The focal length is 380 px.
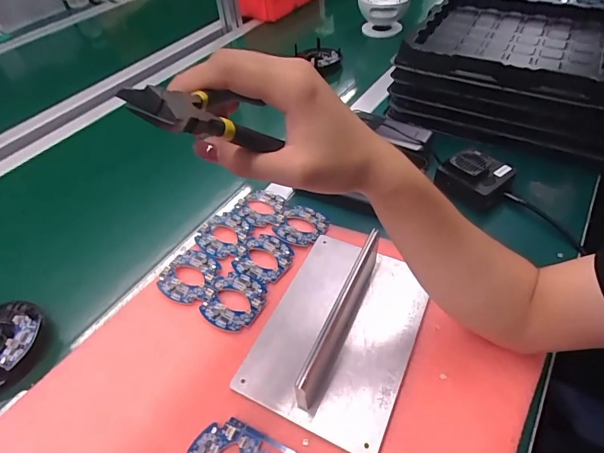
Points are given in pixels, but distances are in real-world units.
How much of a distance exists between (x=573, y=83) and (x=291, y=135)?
453mm

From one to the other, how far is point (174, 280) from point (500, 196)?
16.60 inches

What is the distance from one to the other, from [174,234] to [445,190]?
1.866 ft

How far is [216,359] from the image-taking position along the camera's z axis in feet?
1.220

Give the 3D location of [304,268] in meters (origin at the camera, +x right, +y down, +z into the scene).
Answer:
(0.002, 0.048, 0.430)

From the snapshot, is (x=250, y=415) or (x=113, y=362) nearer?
(x=250, y=415)

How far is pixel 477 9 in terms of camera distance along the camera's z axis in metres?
0.684

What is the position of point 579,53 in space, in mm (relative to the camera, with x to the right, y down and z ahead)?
(408, -255, 558)

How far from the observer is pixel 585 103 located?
0.476 m

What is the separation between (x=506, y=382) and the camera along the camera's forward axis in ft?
1.131

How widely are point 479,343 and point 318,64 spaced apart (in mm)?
607

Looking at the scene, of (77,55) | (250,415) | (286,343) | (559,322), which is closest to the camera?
(559,322)

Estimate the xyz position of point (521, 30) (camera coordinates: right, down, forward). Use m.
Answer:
(0.362, -0.323, 0.625)

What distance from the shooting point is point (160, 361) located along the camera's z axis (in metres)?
0.372

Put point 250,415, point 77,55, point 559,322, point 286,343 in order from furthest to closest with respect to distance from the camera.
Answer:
point 77,55 > point 286,343 > point 250,415 > point 559,322

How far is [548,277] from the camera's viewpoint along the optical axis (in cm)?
31.4

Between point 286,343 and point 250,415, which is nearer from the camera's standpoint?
point 250,415

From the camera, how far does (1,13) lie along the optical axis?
3.379ft

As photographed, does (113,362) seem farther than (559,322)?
Yes

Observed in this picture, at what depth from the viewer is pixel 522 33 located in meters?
0.616

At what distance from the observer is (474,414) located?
0.332 metres

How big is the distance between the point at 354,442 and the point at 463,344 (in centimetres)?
14.2

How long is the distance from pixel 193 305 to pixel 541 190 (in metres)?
0.475
